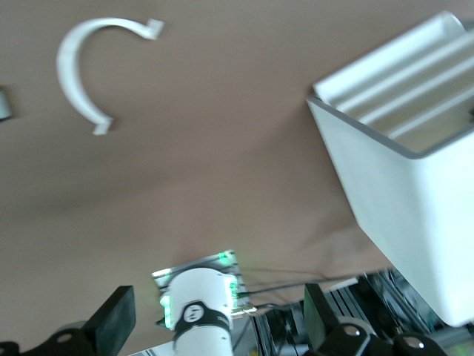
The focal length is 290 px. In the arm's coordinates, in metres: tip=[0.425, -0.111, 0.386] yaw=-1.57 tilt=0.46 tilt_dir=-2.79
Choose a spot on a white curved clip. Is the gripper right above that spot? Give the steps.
White curved clip: at (69, 48)
Going straight down, the gripper lands at: (195, 108)
Gap right in the picture ≈ -0.172 m
Gap up in the picture ≈ 0.101 m
Picture right, in the arm's axes = (cos(yaw), sin(yaw)) = (cos(-1.57), sin(-1.57)) = (0.001, -1.000)
Picture up, in the arm's axes = (-sin(yaw), cos(yaw)) = (1.000, 0.001)
Move = gap right × picture right + gap up × picture up = -0.172 × (0.001, -1.000) + 0.101 × (1.000, 0.001) = (0.101, 0.172) m
Goal = tip + move = (0.425, -0.111) + (0.101, 0.172) = (0.526, 0.061) m
Distance to move = √(0.101² + 0.172²) = 0.199 m
Lined up (within 0.02 m)? 0.199 ≥ 0.02, so no
